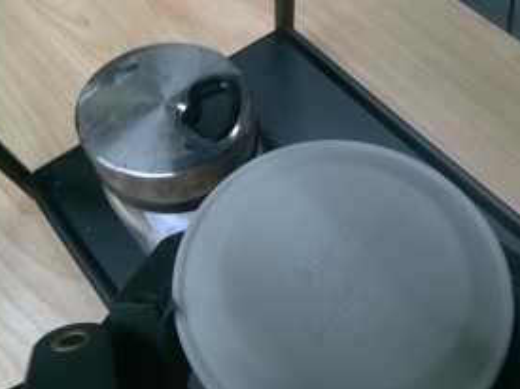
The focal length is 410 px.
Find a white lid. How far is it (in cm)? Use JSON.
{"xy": [345, 303], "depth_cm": 7.3}
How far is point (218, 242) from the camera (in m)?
0.080
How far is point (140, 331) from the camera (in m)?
0.071
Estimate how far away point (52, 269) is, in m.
0.230
